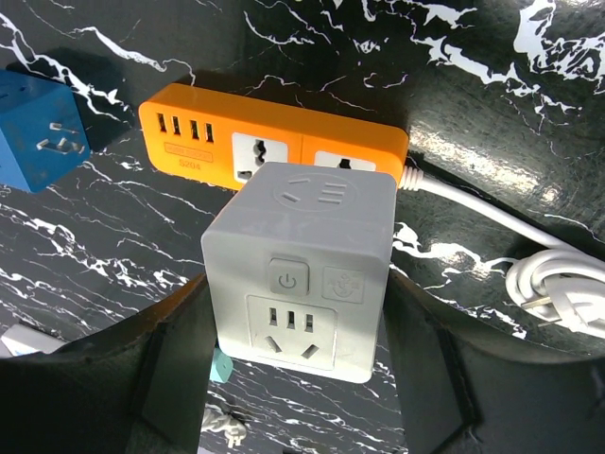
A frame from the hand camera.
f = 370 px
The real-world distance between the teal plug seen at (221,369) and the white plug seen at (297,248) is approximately 0.377 m.
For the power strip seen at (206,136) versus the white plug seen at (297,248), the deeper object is the power strip.
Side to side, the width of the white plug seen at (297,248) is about 0.057 m.
